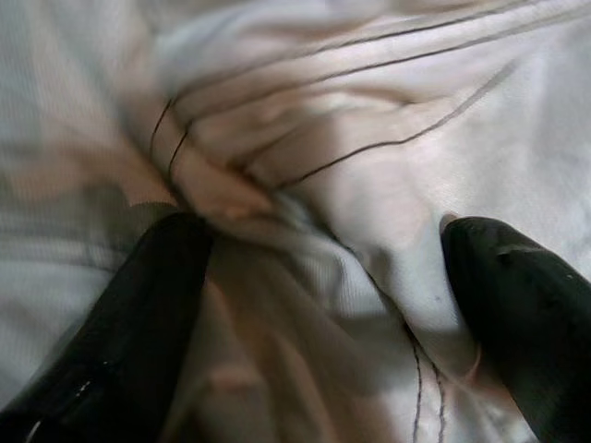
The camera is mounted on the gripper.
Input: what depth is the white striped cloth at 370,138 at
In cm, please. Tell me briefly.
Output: The white striped cloth at 370,138 lies at roughly 8.7 cm from the camera.
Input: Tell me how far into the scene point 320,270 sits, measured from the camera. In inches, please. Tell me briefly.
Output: Along the camera's viewing axis, point 320,270 is 3.4 in out.
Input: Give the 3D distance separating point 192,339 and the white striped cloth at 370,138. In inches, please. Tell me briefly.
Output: From point 192,339 to the white striped cloth at 370,138 it is 2.4 in.
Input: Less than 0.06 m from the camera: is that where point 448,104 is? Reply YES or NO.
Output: NO
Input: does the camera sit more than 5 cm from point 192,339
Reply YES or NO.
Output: YES
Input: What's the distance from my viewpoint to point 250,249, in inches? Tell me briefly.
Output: Measured from the camera, point 250,249 is 3.5 in away.
